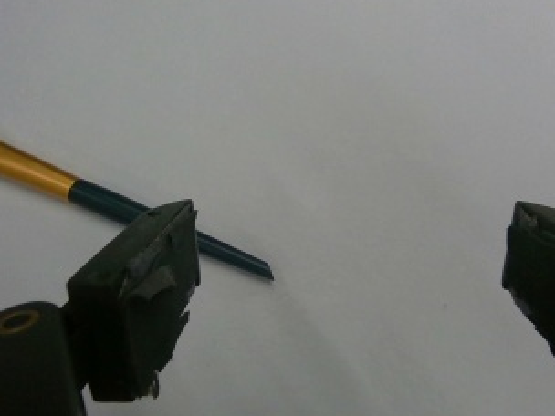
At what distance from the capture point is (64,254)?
192 mm

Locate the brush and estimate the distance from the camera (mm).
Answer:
[92,194], 193 mm

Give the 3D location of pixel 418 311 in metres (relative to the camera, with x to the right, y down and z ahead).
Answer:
(0.070, 0.051, 0.190)

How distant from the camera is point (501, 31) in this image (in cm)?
28.6

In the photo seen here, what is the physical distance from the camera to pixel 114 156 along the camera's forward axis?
216mm

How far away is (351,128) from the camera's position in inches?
9.25

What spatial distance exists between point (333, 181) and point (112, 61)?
149 millimetres

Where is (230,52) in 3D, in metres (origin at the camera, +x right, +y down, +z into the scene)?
(-0.029, -0.099, 0.253)

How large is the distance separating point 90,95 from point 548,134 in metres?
0.284

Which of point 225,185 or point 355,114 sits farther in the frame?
point 355,114

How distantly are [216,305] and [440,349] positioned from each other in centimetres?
10.8

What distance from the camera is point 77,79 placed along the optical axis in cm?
23.6

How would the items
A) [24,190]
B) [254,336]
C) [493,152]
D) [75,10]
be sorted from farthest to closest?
[75,10]
[493,152]
[24,190]
[254,336]

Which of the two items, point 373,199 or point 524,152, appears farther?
point 524,152

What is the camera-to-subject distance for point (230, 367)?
174mm

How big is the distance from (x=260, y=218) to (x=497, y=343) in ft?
0.438

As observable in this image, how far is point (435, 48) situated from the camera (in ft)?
0.889

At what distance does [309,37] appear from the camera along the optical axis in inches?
10.41
